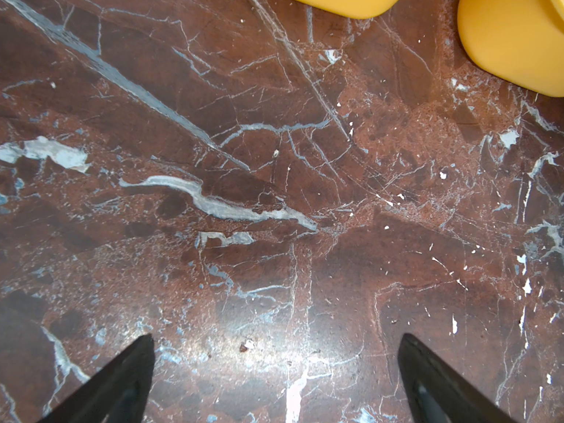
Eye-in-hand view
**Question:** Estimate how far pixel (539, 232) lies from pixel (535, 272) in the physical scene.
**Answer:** 3.4 cm.

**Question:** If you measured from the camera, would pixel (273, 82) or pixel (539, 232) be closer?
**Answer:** Pixel (273, 82).

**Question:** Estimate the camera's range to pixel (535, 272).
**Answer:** 22.7 cm.

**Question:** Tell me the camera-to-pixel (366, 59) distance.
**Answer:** 18.5 cm.

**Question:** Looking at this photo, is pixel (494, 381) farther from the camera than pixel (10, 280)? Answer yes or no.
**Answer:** Yes.

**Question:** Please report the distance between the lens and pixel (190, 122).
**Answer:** 15.4 cm.

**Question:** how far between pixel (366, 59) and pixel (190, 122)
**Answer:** 13.6 cm.

